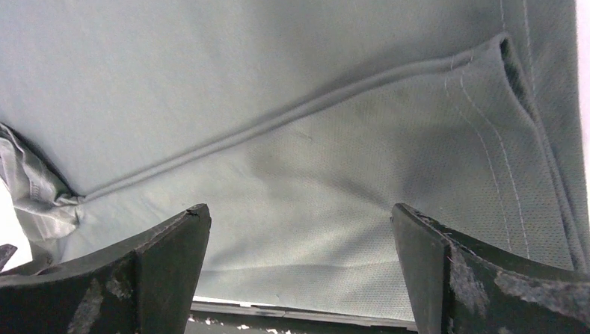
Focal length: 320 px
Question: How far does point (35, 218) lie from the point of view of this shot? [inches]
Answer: roughly 16.1in

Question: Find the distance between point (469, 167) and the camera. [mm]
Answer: roughly 138mm

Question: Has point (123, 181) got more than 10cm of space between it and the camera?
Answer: yes

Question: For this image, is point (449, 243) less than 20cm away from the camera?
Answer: yes

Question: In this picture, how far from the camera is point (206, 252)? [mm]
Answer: roughly 262mm

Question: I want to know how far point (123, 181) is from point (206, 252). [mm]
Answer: roughly 97mm

